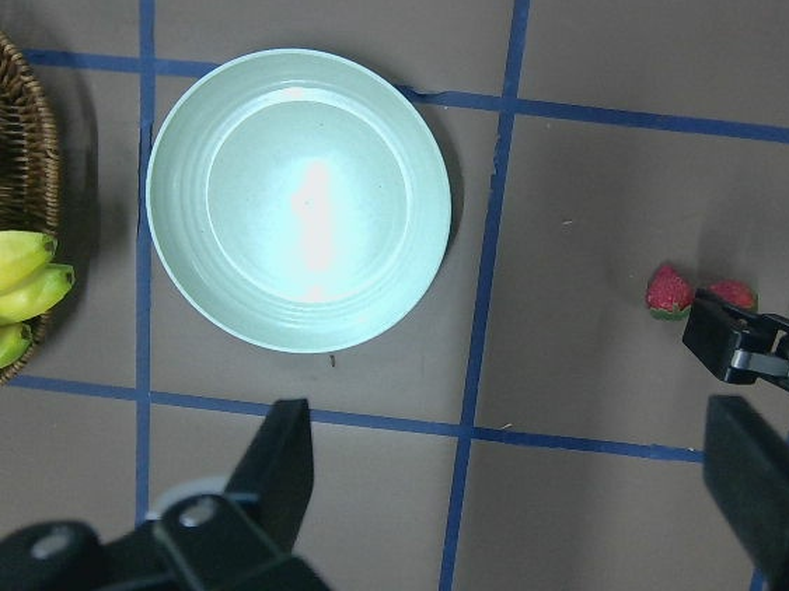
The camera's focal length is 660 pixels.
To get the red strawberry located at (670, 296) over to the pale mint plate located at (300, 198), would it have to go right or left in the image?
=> Left.
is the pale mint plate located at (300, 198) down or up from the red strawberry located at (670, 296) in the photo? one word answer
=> Up.
